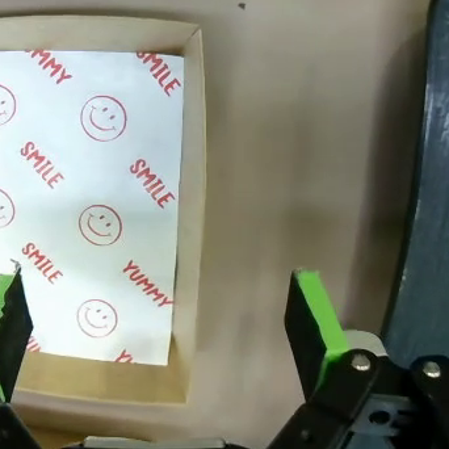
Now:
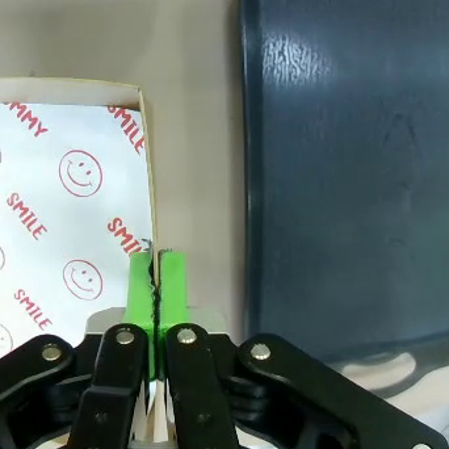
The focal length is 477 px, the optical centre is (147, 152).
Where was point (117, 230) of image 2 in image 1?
moved
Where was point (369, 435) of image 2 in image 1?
on the gripper
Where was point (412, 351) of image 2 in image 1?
out of view
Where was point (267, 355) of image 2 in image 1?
on the gripper
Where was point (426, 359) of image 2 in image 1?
out of view
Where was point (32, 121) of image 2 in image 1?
moved
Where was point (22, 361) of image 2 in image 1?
on the gripper
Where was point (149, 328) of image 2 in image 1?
on the gripper
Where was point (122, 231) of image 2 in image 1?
moved
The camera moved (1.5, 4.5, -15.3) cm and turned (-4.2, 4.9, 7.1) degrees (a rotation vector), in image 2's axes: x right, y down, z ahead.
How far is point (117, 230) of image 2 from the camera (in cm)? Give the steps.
In image 1: it moved, so can't triangulate
Depth by eye ≈ 16.6 cm
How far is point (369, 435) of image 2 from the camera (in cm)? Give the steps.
In image 1: it moves with the camera, so can't triangulate
Depth by eye ≈ 6.7 cm
